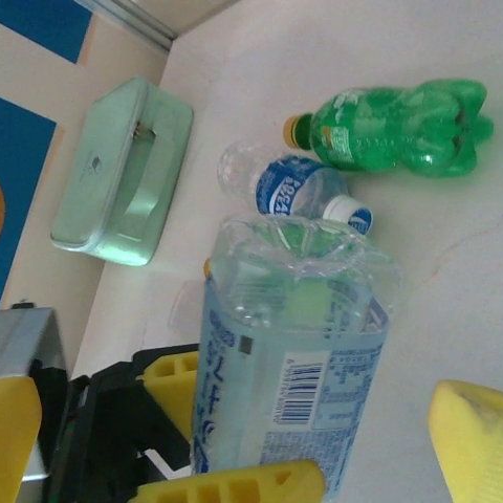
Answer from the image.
[INFO] true width of the green bottle: 5 centimetres
[INFO] farther item, the green bottle vs the blue label at (x=287, y=173): the blue label
[INFO] the green bottle real-world length: 16 centimetres
